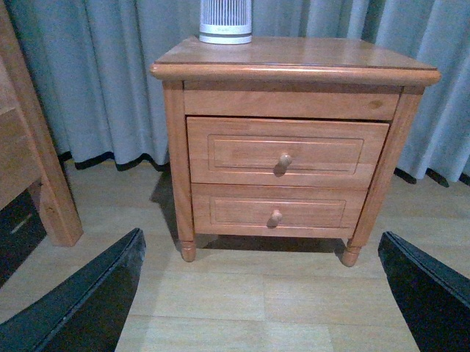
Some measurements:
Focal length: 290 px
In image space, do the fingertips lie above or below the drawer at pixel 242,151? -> In the picture, the fingertips are below the drawer at pixel 242,151.
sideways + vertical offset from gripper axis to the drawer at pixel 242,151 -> Move 0.7 centimetres to the right and 15.6 centimetres down.
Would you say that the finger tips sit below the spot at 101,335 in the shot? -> No.
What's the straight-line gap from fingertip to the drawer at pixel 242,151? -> My estimate: 44.7 centimetres.
